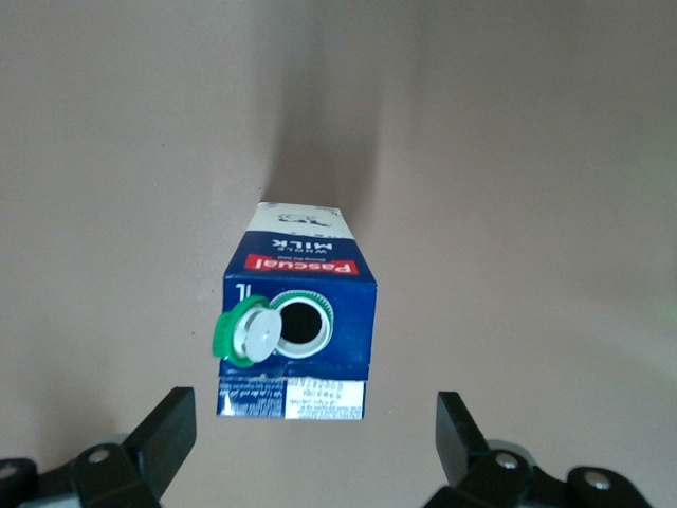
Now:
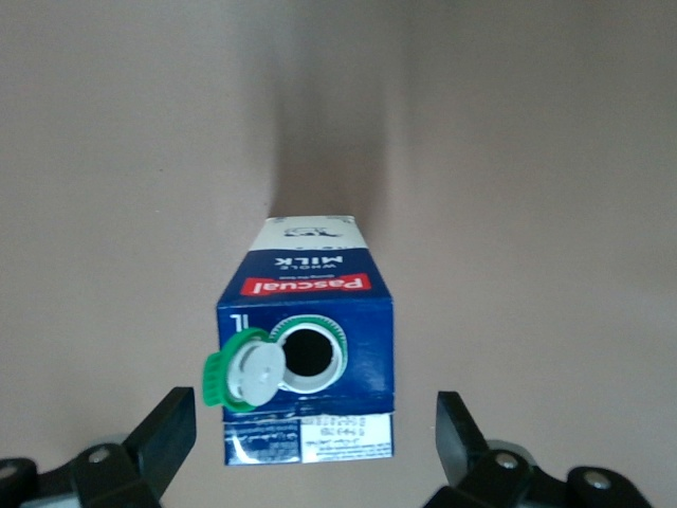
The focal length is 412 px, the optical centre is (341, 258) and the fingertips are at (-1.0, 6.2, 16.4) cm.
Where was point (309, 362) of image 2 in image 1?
[300, 331]
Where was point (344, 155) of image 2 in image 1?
[338, 151]
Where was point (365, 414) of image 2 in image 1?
[343, 380]
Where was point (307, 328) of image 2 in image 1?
[302, 301]
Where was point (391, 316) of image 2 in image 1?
[375, 299]
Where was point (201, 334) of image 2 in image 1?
[185, 306]
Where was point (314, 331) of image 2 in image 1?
[308, 305]
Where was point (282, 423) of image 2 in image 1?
[271, 383]
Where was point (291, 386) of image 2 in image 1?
[283, 350]
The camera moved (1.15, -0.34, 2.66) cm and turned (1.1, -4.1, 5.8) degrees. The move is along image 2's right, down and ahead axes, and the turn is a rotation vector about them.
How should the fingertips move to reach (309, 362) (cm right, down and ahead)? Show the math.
Same point in image 1: (300, 331)
Lens distortion: small
With the camera's turn undone = (300, 331) rotated by (-1.1, 4.1, -5.8) degrees = (337, 341)
Disparity in x = 337 - 309 = 28 px
Pixels from centre = 337 - 341 = -4 px
Depth = (focal length * move right - pixels from centre * move ahead) / disparity = (412 * 1.15 - (-4) * 2.66) / 28 = (473.8 - (-10.64)) / 28 = 484.44 / 28 = 17.3 cm
Right of the camera = (x - centre x) * depth / focal length = (309 - 341) * 17.3 / 412 = -1.3 cm
Down from the camera = (y - centre y) * depth / focal length = (362 - 258) * 17.3 / 412 = 4.4 cm
Offset = (right, down, depth) - fingertips = (-1.3, 4.4, 17.3) - (-1.0, 6.2, 16.4) = (-0.3, -1.8, 0.9) cm
Would closing now pinch that exact spot? maybe
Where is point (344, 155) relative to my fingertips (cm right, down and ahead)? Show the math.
Same point in image 1: (338, 151)
Lens distortion: small
With the camera's turn undone = (338, 151) rotated by (-1.1, 4.1, -5.8) degrees = (357, 159)
Disparity in x = 357 - 344 = 13 px
Pixels from centre = 357 - 341 = 16 px
Depth = (focal length * move right - pixels from centre * move ahead) / disparity = (412 * 1.15 - 16 * 2.66) / 13 = (473.8 - 42.56) / 13 = 431.24 / 13 = 33.2 cm
Right of the camera = (x - centre x) * depth / focal length = (344 - 341) * 33.2 / 412 = 0.2 cm
Down from the camera = (y - centre y) * depth / focal length = (155 - 258) * 33.2 / 412 = -8.3 cm
Offset = (right, down, depth) - fingertips = (0.2, -8.3, 33.2) - (-1.0, 6.2, 16.4) = (1.2, -14.5, 16.8) cm
Would closing now pinch that exact spot? no
